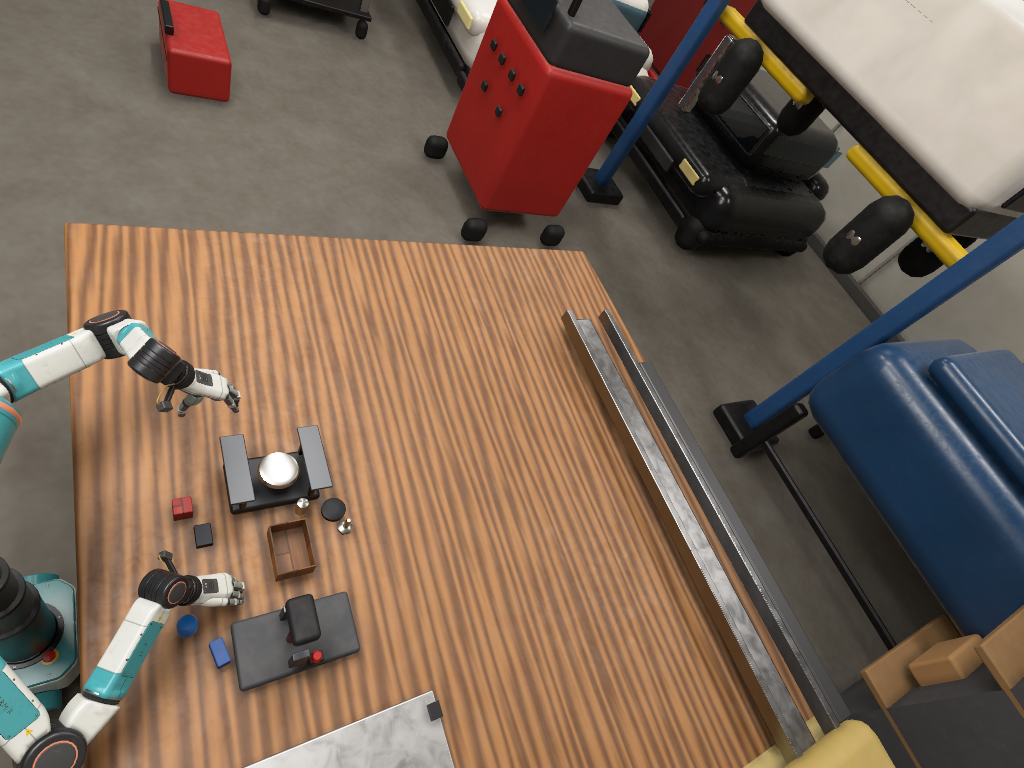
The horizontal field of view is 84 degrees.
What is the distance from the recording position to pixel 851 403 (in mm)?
3266

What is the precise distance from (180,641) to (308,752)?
1.314 ft

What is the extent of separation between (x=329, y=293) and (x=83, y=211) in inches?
70.56

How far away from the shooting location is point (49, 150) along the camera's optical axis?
3.054 meters

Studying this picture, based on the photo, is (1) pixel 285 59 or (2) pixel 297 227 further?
(1) pixel 285 59

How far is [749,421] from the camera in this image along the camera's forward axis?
4.108 m

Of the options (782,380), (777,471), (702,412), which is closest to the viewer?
(777,471)

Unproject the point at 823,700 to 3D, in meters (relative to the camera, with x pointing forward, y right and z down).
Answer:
(1.909, 1.040, 1.057)

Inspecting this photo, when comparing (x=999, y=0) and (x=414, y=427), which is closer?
(x=414, y=427)

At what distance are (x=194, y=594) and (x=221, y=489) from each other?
37.2cm

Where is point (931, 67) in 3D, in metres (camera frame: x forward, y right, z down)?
(3.066, 2.249, -1.697)

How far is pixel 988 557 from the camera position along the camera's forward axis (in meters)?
2.788

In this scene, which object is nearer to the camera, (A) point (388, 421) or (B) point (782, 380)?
(A) point (388, 421)

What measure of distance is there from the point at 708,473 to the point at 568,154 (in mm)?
2434

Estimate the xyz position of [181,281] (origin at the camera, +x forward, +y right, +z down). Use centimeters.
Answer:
(190.7, -110.3, -34.2)

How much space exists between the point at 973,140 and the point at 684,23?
18.569ft

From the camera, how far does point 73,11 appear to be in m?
3.730

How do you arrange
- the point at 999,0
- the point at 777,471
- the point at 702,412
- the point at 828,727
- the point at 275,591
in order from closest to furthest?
the point at 275,591, the point at 828,727, the point at 999,0, the point at 777,471, the point at 702,412

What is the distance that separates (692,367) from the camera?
174.23 inches

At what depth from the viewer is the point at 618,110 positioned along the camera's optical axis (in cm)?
367.7

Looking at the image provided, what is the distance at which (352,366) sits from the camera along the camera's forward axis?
2006mm

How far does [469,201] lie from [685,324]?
201.0cm

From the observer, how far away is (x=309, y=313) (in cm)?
205.5
